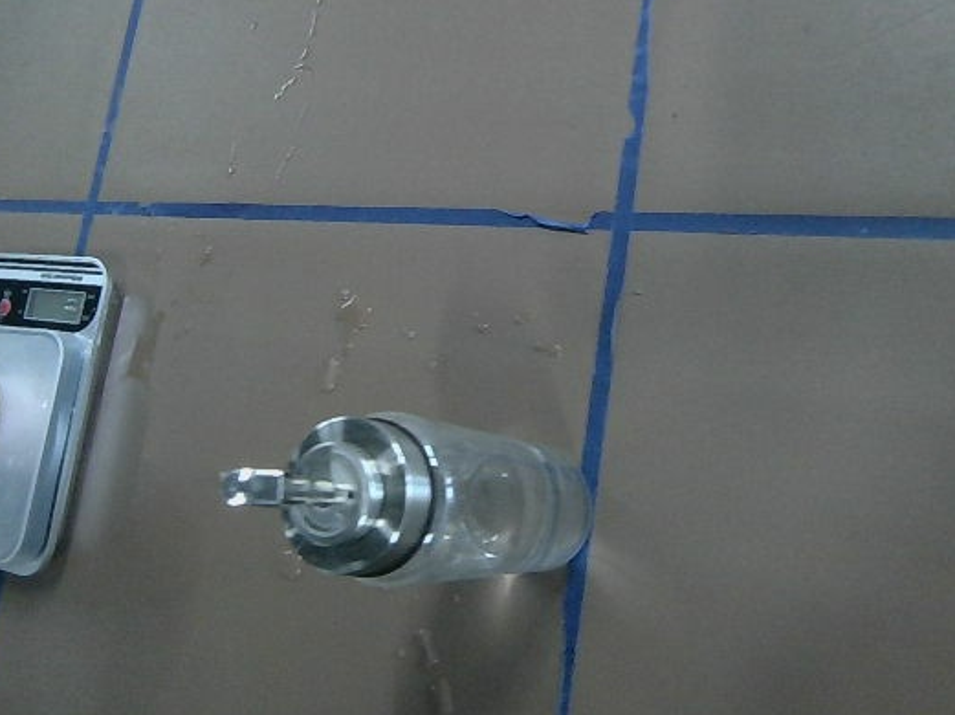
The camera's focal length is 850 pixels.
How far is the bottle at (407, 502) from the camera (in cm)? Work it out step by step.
Actual size ≈ 5.6 cm
Edges: (399, 413), (414, 581)
Size in pixels = √((414 - 399)² + (581 - 413)²) = 169 px
Distance from the camera = focal length · actual size / size in pixels = 850 · 5.6 / 169 = 28.2 cm
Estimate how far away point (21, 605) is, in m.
0.55
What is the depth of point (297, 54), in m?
0.56
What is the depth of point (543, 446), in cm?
42.3
